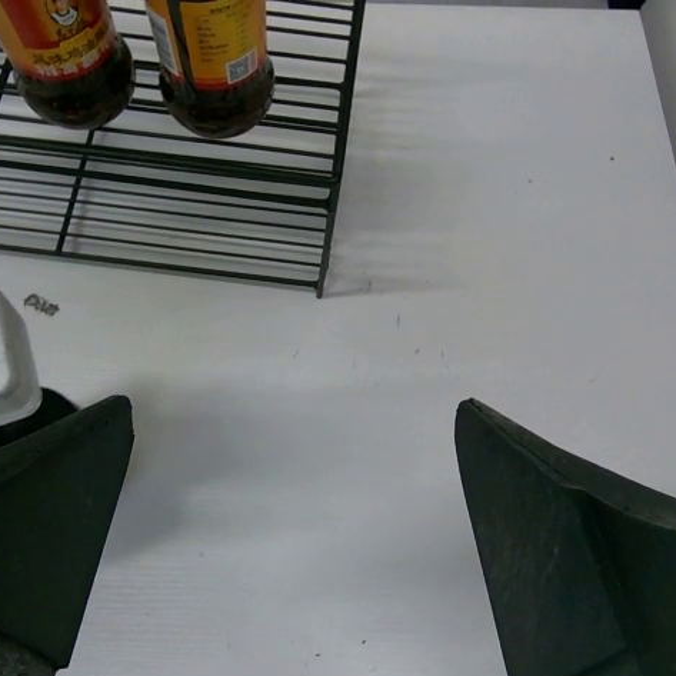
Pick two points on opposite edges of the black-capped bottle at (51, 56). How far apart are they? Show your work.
True span ≈ 5.5 cm
Endpoints: (16, 74), (113, 27)
Span in pixels = √((113 - 16)² + (74 - 27)²) = 108 px
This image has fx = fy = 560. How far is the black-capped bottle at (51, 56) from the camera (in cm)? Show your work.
Distance from the camera = focal length × true span / span in pixels = 560 × 5.5 / 108 = 28.5 cm
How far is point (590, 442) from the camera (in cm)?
43.3
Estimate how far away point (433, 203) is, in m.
0.484
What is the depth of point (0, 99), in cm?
48.8
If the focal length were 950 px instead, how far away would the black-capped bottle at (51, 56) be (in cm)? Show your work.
Distance from the camera = focal length × true span / span in pixels = 950 × 5.5 / 108 = 48.4 cm
